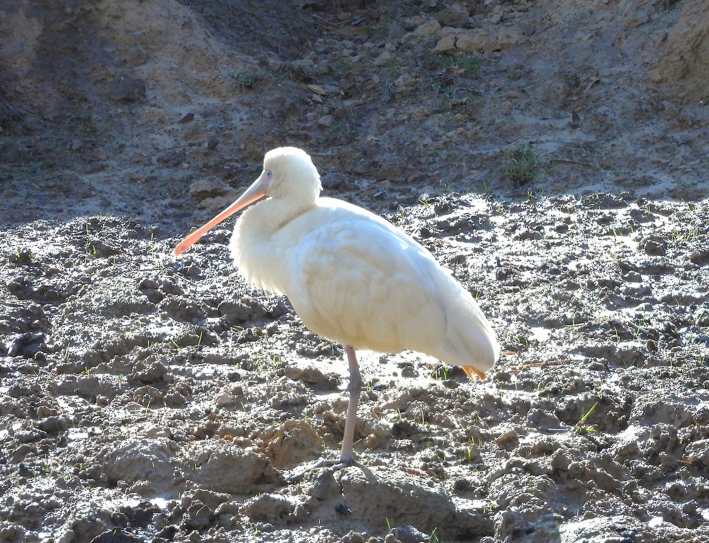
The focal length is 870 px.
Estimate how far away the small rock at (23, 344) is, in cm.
645.7
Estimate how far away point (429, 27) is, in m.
11.836
